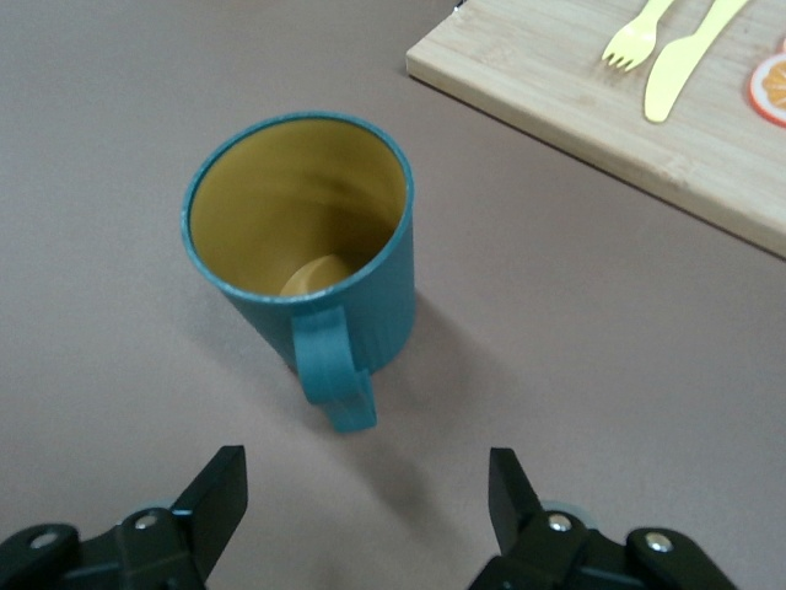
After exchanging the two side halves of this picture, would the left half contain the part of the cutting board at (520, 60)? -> yes
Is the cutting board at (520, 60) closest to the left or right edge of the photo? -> right
